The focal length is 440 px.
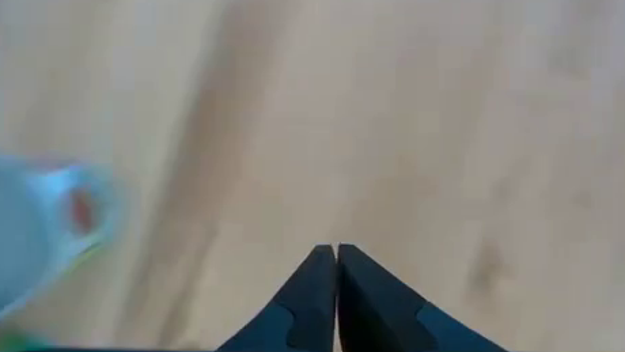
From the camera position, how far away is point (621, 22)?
0.446 metres

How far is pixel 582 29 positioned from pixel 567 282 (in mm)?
247

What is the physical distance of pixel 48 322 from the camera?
29.0 centimetres

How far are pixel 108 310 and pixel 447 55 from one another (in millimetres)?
364

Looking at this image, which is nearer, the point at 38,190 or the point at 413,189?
the point at 38,190

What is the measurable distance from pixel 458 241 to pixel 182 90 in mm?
294

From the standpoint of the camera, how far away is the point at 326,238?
40.5 centimetres

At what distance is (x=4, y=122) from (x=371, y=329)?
0.245 m

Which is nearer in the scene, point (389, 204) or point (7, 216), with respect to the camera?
point (7, 216)

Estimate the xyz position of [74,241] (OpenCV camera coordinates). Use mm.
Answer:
(-100, 27, 178)

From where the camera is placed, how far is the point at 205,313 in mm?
390

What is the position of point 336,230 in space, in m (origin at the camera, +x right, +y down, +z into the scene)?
(0.021, 0.050, 0.406)

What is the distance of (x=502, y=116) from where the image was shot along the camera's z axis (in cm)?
42.9

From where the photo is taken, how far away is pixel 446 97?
0.420 m

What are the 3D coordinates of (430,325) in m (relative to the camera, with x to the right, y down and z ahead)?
(0.017, 0.022, 0.066)

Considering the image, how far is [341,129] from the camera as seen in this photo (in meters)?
0.406

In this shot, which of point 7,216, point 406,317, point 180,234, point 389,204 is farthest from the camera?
point 389,204

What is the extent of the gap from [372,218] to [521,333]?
0.617 ft

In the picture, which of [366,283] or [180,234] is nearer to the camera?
[366,283]

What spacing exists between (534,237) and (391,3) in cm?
26.2

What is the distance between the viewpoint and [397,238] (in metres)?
0.415

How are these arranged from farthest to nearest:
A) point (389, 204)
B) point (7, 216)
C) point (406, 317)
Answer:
point (389, 204) → point (7, 216) → point (406, 317)

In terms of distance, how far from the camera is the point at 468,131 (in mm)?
424
